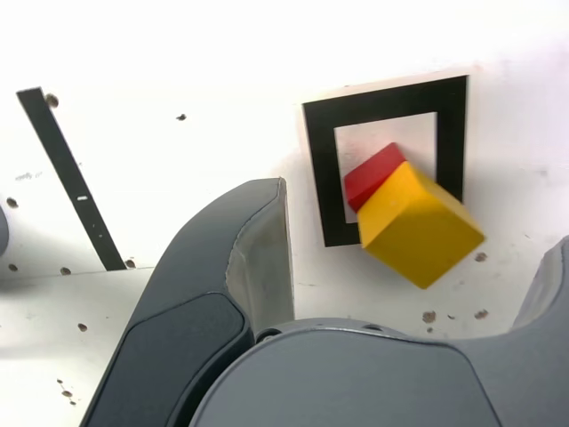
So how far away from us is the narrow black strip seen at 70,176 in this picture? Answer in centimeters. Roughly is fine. 26 centimeters
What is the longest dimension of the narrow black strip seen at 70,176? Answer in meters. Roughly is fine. 0.15 meters
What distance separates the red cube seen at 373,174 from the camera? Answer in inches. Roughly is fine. 8 inches
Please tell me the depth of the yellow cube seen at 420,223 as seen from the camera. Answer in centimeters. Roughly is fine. 16 centimeters
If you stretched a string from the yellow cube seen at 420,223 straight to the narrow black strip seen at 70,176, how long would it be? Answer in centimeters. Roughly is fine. 25 centimeters
